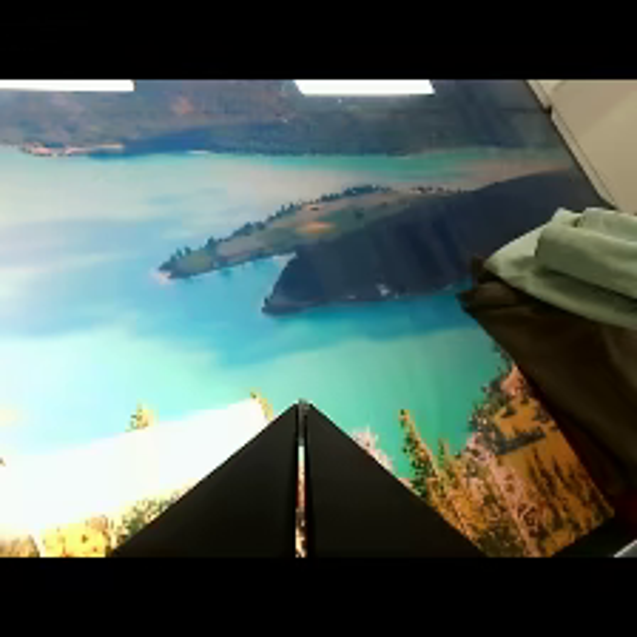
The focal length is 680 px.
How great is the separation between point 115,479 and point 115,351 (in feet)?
0.37

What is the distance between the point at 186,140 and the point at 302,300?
21.0 cm

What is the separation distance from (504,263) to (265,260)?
312mm

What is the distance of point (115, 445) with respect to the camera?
0.55 m

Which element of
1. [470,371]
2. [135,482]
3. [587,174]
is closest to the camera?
[135,482]

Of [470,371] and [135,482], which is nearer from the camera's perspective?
[135,482]

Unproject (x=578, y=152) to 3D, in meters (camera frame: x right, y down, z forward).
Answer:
(0.437, -0.275, 1.059)

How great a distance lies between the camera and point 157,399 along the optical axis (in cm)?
58.6

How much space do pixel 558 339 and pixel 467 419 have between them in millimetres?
180

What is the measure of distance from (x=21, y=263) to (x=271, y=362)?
0.24 meters

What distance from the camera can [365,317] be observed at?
0.73 metres

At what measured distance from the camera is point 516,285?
0.81 meters

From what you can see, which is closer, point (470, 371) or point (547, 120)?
point (470, 371)

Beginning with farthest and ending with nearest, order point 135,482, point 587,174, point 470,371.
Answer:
point 587,174
point 470,371
point 135,482

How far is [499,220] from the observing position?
35.34 inches

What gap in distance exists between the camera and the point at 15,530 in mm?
491

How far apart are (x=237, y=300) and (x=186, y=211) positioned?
0.10 m

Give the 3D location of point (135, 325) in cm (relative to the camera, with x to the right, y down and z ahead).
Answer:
(-14.5, -0.3, 61.1)

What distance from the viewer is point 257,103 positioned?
0.80 m

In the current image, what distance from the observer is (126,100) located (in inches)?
27.90

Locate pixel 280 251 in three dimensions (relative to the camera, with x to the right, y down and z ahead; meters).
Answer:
(-0.018, -0.081, 0.712)

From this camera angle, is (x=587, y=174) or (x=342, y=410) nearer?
(x=342, y=410)

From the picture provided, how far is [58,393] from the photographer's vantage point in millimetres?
552
